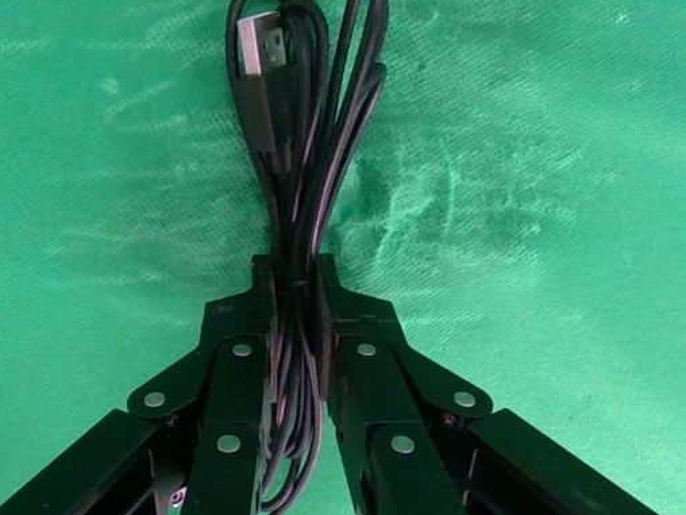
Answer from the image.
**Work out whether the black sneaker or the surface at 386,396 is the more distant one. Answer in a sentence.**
The camera can't see the black sneaker from here.

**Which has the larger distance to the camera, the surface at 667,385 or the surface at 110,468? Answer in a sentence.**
I'd go with the surface at 667,385.

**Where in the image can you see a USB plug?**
264,50

